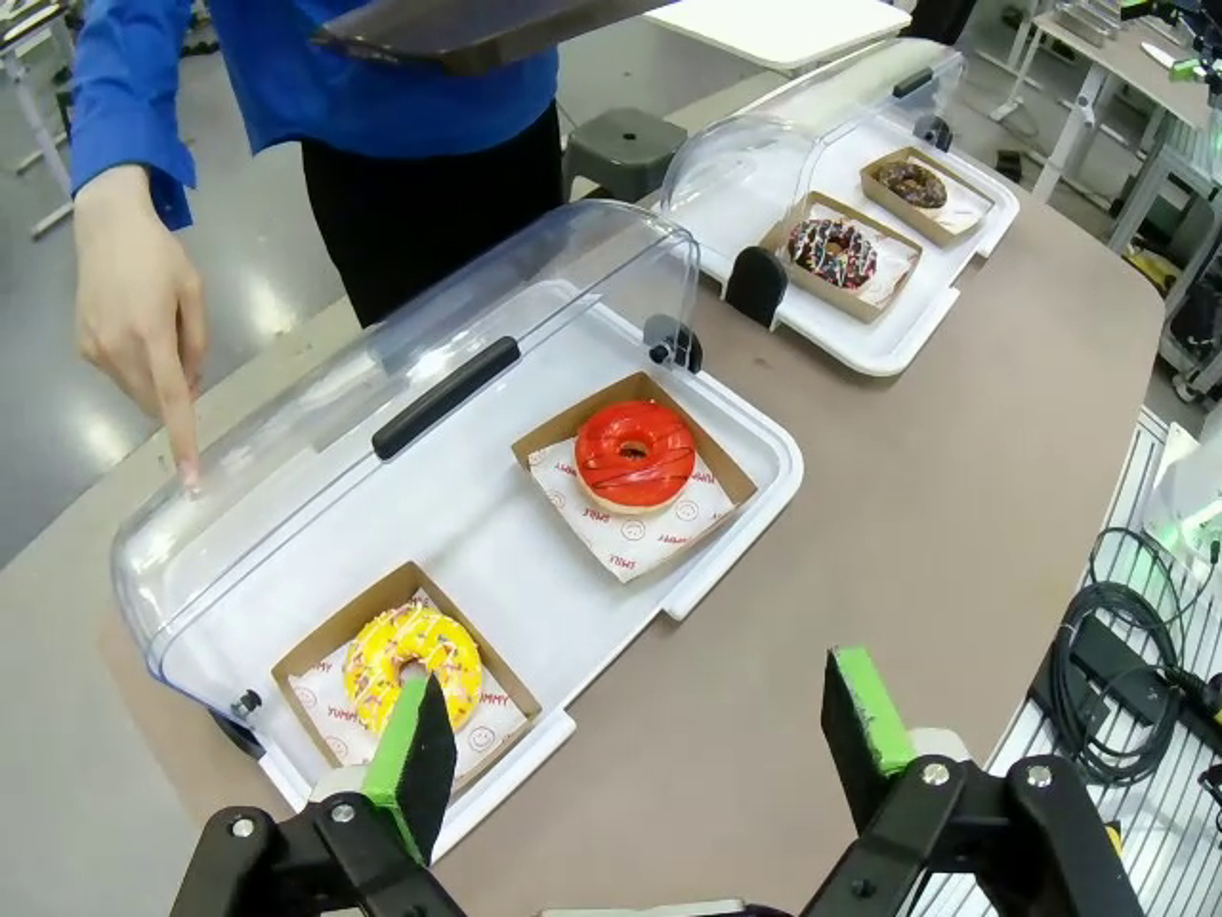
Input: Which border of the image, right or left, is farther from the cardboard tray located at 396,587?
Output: right
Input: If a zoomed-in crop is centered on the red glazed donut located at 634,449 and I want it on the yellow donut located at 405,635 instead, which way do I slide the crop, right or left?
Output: left
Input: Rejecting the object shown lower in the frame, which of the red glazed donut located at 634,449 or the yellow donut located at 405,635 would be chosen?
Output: the red glazed donut
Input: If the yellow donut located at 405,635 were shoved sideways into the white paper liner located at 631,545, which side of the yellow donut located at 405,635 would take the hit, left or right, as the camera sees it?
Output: right
